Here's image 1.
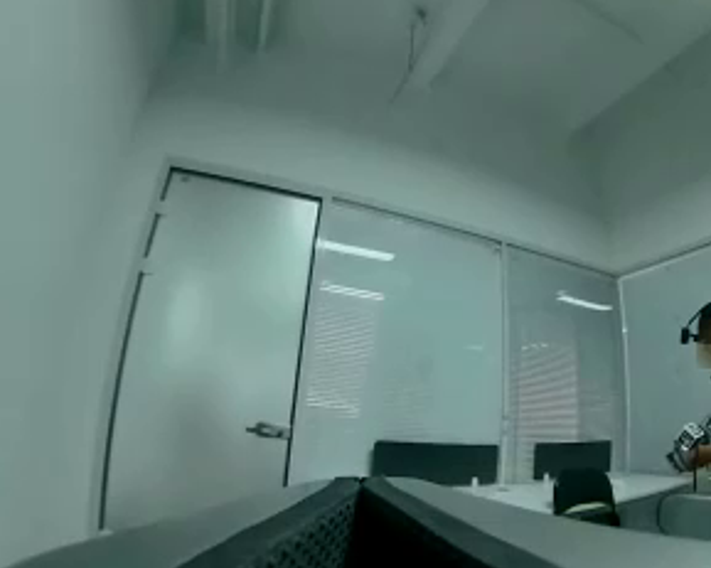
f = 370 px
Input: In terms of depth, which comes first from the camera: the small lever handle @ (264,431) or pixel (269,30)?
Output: The small lever handle @ (264,431).
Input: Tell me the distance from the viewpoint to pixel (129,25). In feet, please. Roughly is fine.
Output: I'd say 5ft.
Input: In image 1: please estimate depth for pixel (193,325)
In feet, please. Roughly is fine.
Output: Estimated at 6ft.
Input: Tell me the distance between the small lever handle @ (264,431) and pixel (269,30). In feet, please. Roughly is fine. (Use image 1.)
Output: Around 9ft, point to point.
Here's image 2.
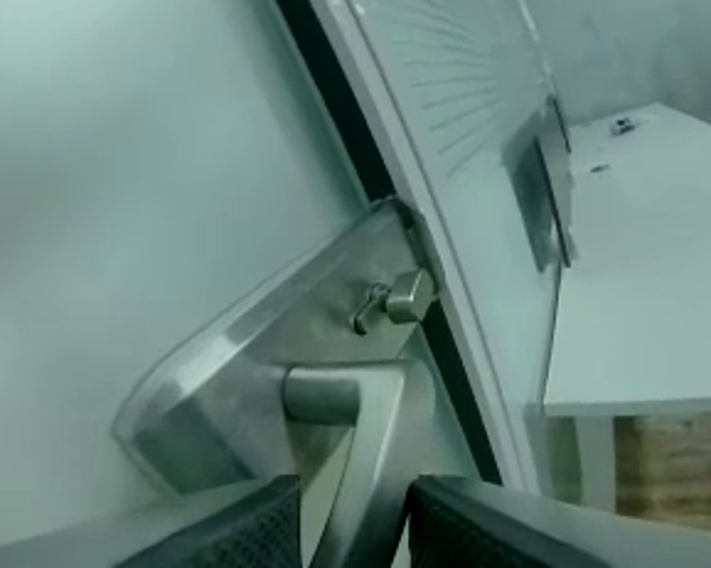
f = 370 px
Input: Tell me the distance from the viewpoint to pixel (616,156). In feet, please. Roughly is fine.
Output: Looks like 4ft.
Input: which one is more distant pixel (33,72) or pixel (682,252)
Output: Pixel (682,252) sits farther back.
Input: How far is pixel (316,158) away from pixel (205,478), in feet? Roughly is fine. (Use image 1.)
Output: Close to 6ft.
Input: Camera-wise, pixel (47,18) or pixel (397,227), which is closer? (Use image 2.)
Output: Should be pixel (47,18).
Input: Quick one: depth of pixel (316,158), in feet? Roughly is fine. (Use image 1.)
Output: 7ft, roughly.
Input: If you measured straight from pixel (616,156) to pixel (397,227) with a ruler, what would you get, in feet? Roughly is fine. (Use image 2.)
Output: The distance is about 5ft.
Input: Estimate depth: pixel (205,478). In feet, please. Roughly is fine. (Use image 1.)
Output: That's 5ft.
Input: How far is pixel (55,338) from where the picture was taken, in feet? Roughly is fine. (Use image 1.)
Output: That's 5ft.
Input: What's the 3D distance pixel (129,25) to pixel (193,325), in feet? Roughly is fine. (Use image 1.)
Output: Approximately 5ft.
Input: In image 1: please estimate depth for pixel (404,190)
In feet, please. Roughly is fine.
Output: The camera is 8ft from pixel (404,190).
